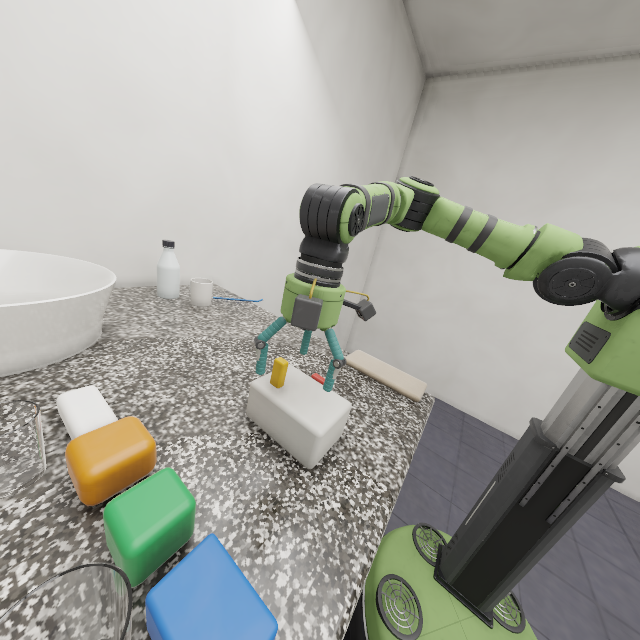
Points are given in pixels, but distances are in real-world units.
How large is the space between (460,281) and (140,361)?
223.1 centimetres

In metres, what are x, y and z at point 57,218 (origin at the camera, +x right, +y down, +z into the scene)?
(-0.707, -0.273, 0.635)

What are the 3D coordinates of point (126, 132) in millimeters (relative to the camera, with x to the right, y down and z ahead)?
(-556, -539, 678)

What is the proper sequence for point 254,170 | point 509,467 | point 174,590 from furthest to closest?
point 254,170 → point 509,467 → point 174,590

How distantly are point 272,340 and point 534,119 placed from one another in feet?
7.690

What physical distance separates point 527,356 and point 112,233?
258.8 cm

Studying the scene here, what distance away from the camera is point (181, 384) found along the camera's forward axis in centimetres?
45.0

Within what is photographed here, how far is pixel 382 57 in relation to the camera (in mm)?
1416

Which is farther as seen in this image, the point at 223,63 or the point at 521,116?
the point at 521,116

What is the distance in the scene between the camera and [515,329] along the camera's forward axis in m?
1.859

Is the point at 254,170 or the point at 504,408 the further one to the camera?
the point at 504,408

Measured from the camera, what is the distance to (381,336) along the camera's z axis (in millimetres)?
2499

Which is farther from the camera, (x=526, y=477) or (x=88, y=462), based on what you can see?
(x=526, y=477)

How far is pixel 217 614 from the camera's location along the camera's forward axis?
17.4cm

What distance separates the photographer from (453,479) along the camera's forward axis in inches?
57.47

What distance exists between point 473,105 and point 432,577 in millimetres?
2787

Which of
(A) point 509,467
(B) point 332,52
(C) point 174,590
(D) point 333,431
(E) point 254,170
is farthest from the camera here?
(B) point 332,52

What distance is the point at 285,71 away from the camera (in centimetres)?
97.9

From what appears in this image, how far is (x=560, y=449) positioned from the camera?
1.823 ft

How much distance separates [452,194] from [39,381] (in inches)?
97.53

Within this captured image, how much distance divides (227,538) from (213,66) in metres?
1.224

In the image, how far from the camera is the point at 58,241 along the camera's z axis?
0.652 metres

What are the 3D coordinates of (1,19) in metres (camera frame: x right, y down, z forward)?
(-0.644, -0.608, 0.477)
